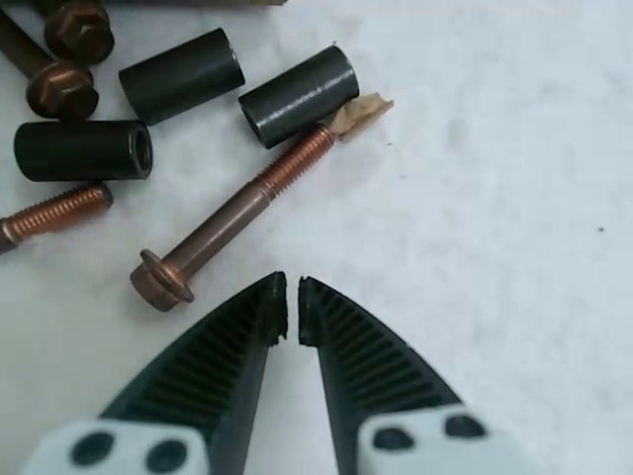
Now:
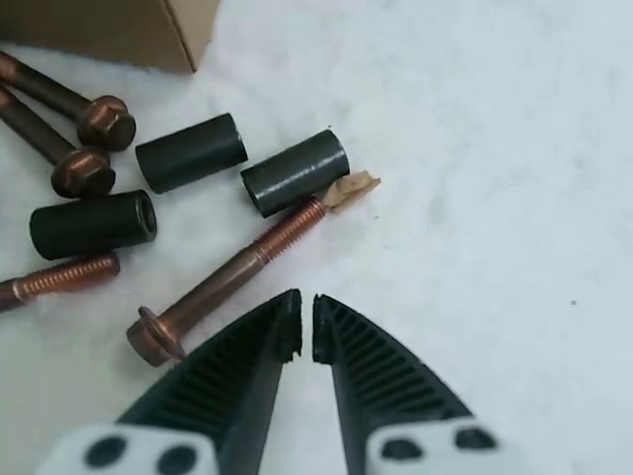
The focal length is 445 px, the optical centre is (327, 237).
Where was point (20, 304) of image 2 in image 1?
[13, 246]
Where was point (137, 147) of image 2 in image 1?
[121, 72]
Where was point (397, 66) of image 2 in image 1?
out of view
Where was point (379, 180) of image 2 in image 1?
[391, 103]
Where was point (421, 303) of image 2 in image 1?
[438, 235]
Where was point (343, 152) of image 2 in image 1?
[352, 71]
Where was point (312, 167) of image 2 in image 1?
[317, 90]
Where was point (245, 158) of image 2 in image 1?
[243, 81]
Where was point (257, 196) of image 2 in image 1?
[258, 124]
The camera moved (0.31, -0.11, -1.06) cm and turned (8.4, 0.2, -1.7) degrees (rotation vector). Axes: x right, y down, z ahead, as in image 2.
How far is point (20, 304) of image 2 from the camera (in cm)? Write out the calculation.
In image 1: (13, 246)
Lens distortion: small
Corrected for the turn = (13, 246) rotated by (-8.4, -0.2, 1.7) degrees = (6, 302)
Disparity in x = 6 − 20 = -14 px
Pixels from centre = 6 − 327 = -321 px
Depth = (focal length × move right − pixels from centre × move ahead) ÷ disparity = (445 × 0.31 − (-321) × (-1.06)) ÷ (-14) = (137.95 − 340.26) ÷ (-14) = -202.31 ÷ (-14) = 14.5 cm
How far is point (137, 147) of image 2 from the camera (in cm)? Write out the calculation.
In image 1: (121, 72)
Lens distortion: small
Corrected for the turn = (121, 72) rotated by (-8.4, -0.2, 1.7) degrees = (132, 137)
Disparity in y = 137 − 147 = -10 px
Pixels from centre = 137 − 237 = -100 px
Depth = (focal length × move down − pixels from centre × move ahead) ÷ disparity = (445 × (-0.11) − (-100) × (-1.06)) ÷ (-10) = (-48.95 − 106) ÷ (-10) = -154.95 ÷ (-10) = 15.5 cm
